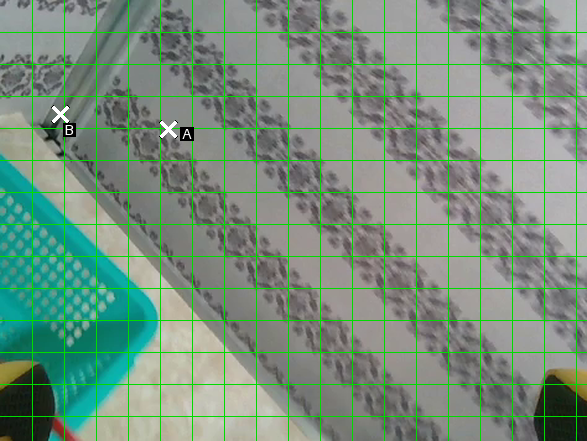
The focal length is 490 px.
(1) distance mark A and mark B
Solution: 0.165 m
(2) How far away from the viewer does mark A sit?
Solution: 0.650 m
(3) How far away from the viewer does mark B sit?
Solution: 0.678 m
